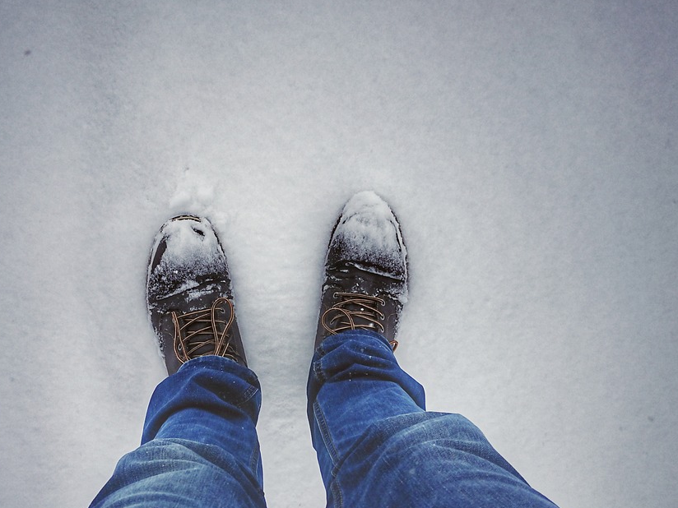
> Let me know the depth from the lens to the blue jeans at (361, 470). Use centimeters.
51.3cm
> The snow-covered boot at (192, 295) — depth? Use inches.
27.6in
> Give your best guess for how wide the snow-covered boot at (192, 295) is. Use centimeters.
10.6cm
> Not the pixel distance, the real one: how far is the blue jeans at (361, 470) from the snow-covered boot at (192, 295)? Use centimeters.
31.7cm
